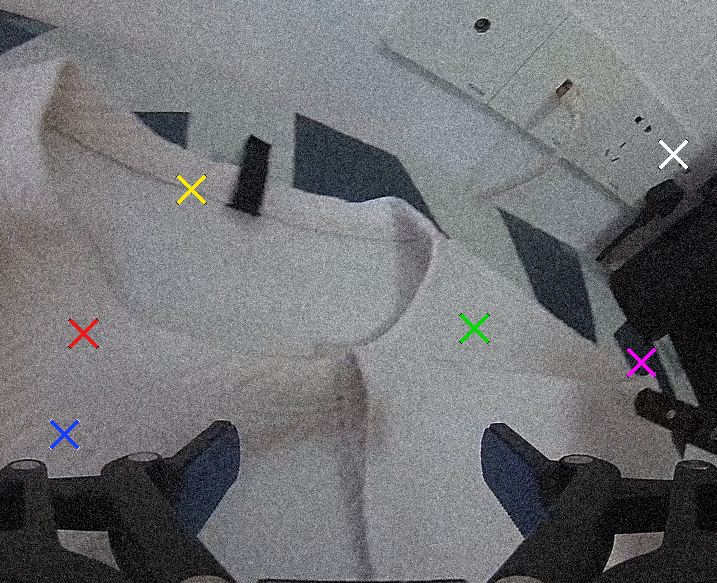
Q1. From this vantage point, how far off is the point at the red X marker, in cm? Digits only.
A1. 16.0

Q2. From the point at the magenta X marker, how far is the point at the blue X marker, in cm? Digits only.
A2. 44.8

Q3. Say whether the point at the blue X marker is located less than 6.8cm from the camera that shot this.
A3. No

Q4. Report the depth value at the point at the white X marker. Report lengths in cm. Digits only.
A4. 41.1

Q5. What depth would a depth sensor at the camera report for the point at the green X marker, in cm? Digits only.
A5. 28.8

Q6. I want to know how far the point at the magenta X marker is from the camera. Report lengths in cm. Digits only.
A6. 43.0

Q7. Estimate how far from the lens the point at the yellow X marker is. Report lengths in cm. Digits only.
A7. 22.8

